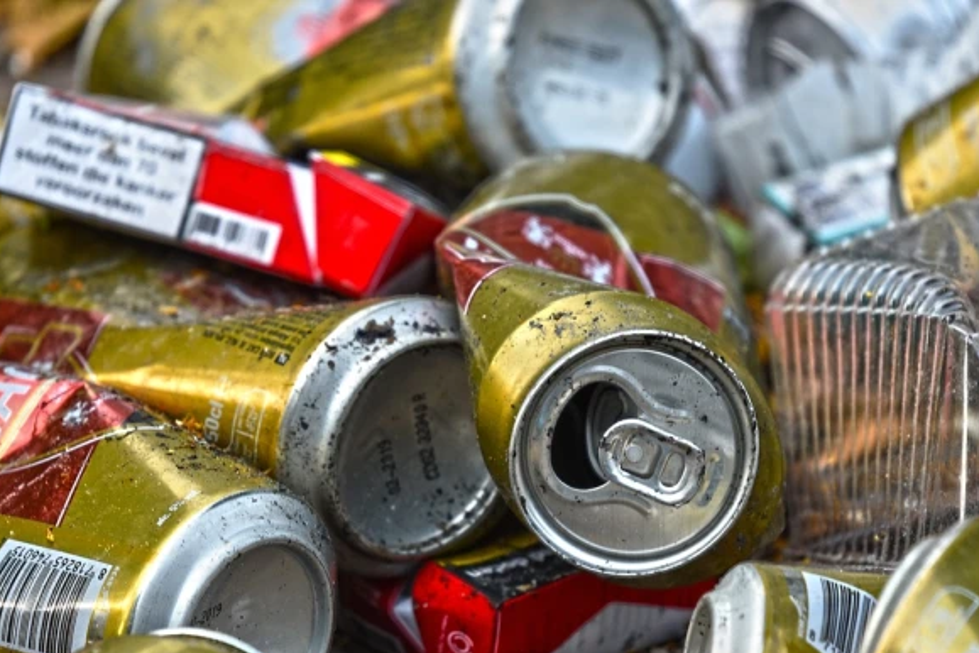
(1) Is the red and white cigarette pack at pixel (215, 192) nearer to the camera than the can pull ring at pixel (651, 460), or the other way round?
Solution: The can pull ring
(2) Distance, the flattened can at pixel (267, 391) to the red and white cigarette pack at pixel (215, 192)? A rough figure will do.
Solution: 3 inches
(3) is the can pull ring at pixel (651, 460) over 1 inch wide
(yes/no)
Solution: No
